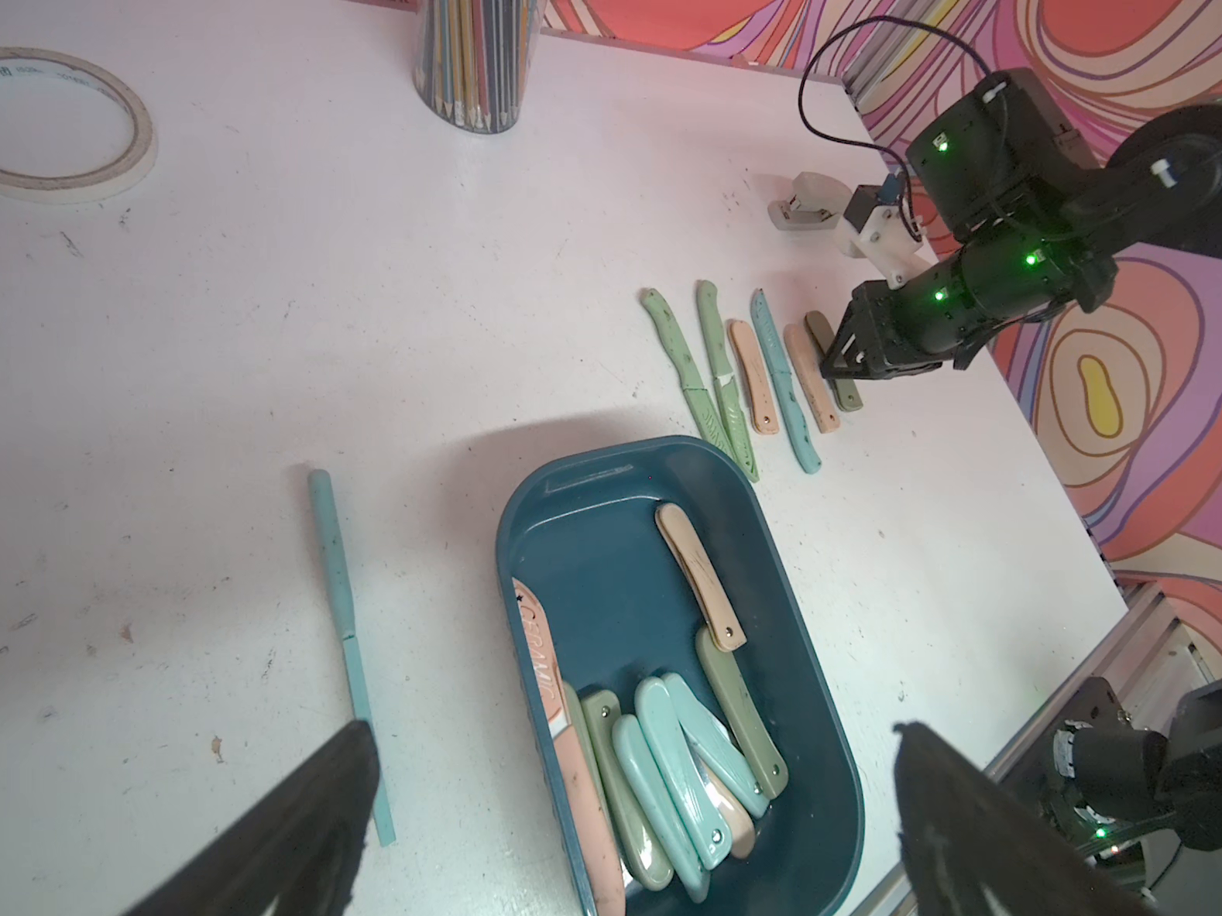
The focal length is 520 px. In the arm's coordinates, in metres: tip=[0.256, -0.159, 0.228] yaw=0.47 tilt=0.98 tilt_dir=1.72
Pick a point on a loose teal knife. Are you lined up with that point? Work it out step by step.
Loose teal knife: pixel (346, 619)
Spot straight below the gripper: (458, 729)
Offset right in the image ≈ -0.062 m
Offset up in the image ≈ 0.048 m
Image right, in the arm's axes = (cos(yaw), sin(yaw)) = (cos(0.47), sin(0.47)) = (0.892, 0.453)
Image up, in the arm's axes = (-sin(yaw), cos(yaw)) = (-0.453, 0.892)
Move = offset right × image right + offset up × image up = -0.062 × (0.892, 0.453) + 0.048 × (-0.453, 0.892) = (-0.077, 0.015) m
Target = tip + move = (0.256, -0.159) + (-0.077, 0.015) = (0.179, -0.144) m
Length of the move = √((-0.077)² + 0.015²) = 0.078 m
Lined up (within 0.02 m)? 0.078 ≥ 0.02, so no
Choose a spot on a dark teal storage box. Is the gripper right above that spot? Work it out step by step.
Dark teal storage box: pixel (608, 562)
Spot straight below the gripper: (458, 729)
Offset right in the image ≈ 0.080 m
Offset up in the image ≈ 0.088 m
Image right, in the arm's axes = (cos(yaw), sin(yaw)) = (cos(0.47), sin(0.47)) = (0.892, 0.453)
Image up, in the arm's axes = (-sin(yaw), cos(yaw)) = (-0.453, 0.892)
Move = offset right × image right + offset up × image up = 0.080 × (0.892, 0.453) + 0.088 × (-0.453, 0.892) = (0.031, 0.115) m
Target = tip + move = (0.256, -0.159) + (0.031, 0.115) = (0.287, -0.044) m
Length of the move = √(0.031² + 0.115²) = 0.119 m
Lined up (within 0.02 m)? 0.119 ≥ 0.02, so no
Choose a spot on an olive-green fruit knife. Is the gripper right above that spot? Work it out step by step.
Olive-green fruit knife: pixel (847, 396)
Spot straight below the gripper: (458, 729)
Offset right in the image ≈ 0.310 m
Offset up in the image ≈ 0.255 m
Image right, in the arm's axes = (cos(yaw), sin(yaw)) = (cos(0.47), sin(0.47)) = (0.892, 0.453)
Image up, in the arm's axes = (-sin(yaw), cos(yaw)) = (-0.453, 0.892)
Move = offset right × image right + offset up × image up = 0.310 × (0.892, 0.453) + 0.255 × (-0.453, 0.892) = (0.161, 0.368) m
Target = tip + move = (0.256, -0.159) + (0.161, 0.368) = (0.417, 0.209) m
Length of the move = √(0.161² + 0.368²) = 0.402 m
Lined up (within 0.02 m)? 0.402 ≥ 0.02, so no
